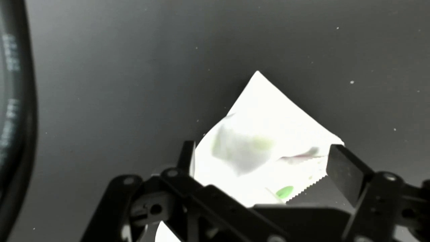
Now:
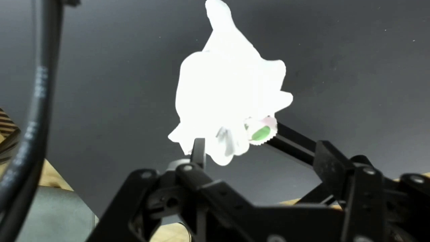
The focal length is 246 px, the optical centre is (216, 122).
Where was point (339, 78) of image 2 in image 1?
out of view
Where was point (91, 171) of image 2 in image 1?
out of view
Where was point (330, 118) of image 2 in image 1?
out of view
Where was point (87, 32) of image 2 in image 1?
out of view
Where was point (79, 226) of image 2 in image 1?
out of view
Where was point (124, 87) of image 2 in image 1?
out of view
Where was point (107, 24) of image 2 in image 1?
out of view
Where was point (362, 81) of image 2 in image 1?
out of view
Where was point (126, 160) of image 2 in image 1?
out of view
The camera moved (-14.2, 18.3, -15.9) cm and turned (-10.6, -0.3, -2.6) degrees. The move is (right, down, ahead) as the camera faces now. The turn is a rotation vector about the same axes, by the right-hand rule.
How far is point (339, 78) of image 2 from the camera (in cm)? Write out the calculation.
Same point in image 1: out of view, so can't triangulate
Estimated depth ≈ 44.8 cm
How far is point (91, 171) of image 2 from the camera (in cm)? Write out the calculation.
Same point in image 1: out of view, so can't triangulate
Estimated depth ≈ 56.7 cm
